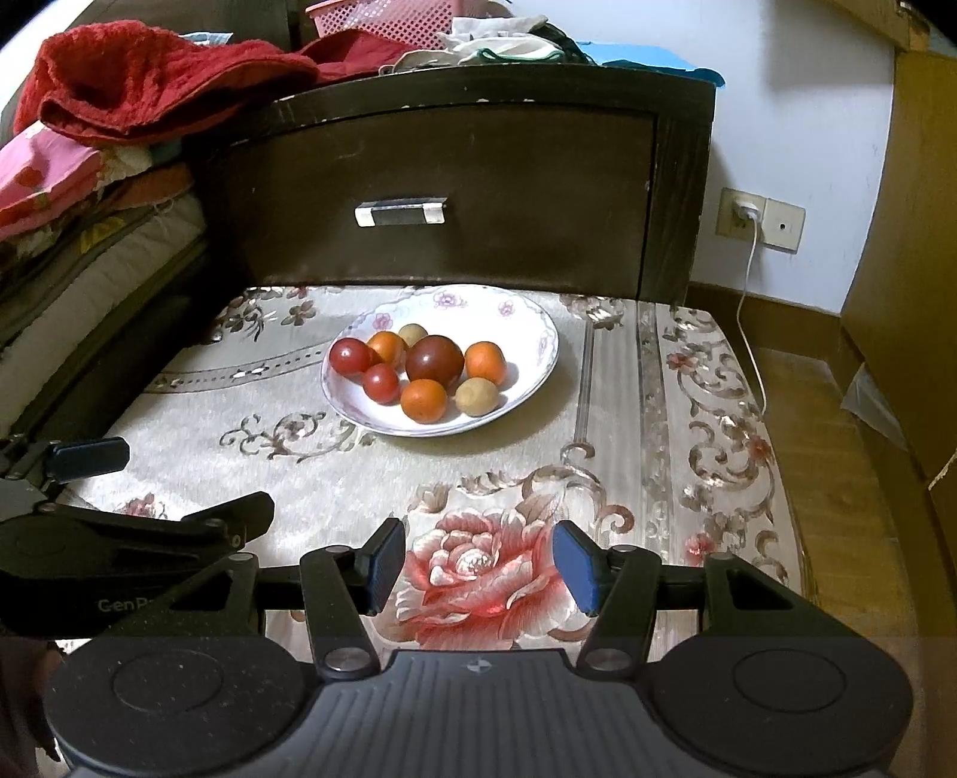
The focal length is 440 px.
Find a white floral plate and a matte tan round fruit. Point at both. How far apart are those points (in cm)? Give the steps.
White floral plate: pixel (466, 314), depth: about 37.9 cm
Matte tan round fruit: pixel (477, 398), depth: about 28.6 cm
Offset across the image: about 7.9 cm
Depth offset = 37.9 - 28.6 = 9.3 cm
Straight-line distance = sqrt(offset across the image^2 + depth offset^2) = sqrt(7.9^2 + 9.3^2) = 12.2 cm
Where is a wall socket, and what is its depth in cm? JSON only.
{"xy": [782, 222], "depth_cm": 59.5}
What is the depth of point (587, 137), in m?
0.297
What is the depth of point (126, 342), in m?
0.353
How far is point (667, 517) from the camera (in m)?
0.239
